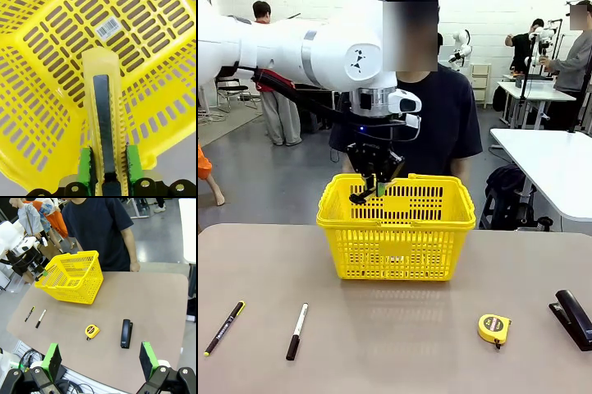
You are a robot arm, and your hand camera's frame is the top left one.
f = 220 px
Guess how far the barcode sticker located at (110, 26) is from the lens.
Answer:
345 mm
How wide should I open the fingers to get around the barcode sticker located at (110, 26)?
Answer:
25 mm
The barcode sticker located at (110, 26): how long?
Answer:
37 mm
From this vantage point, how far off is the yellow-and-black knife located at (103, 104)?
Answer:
127 mm
